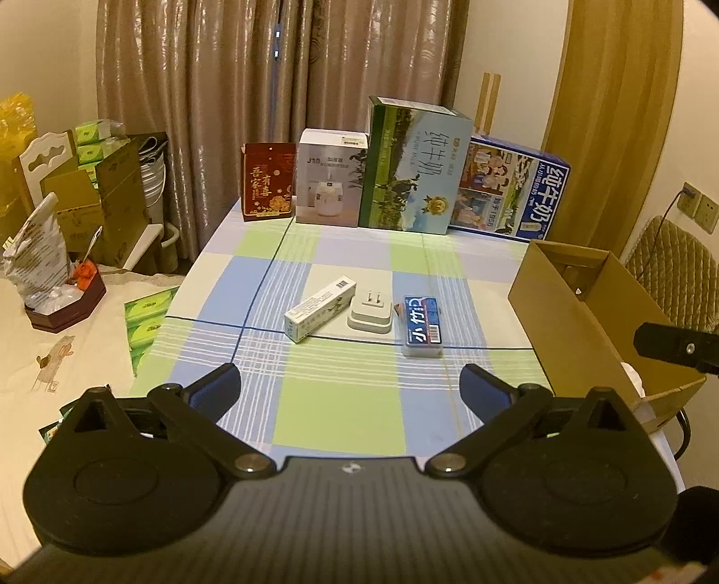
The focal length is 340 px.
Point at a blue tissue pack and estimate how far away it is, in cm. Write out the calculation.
Position in the image: (423, 326)
Endpoints: (420, 296), (422, 356)
Size in pixels = √((422 − 420)² + (356 − 296)²) = 60 px
Real size ≈ 8.5 cm
Depth = focal length × real size ÷ size in pixels = 340 × 8.5 ÷ 60 = 48.2 cm
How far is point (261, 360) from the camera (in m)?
0.415
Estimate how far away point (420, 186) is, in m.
0.654
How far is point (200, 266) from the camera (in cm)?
54.7
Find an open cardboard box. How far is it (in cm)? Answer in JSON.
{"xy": [598, 315], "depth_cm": 53.9}
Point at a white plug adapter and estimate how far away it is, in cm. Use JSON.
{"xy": [371, 312], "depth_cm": 47.0}
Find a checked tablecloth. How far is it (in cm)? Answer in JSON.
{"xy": [342, 404], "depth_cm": 37.6}
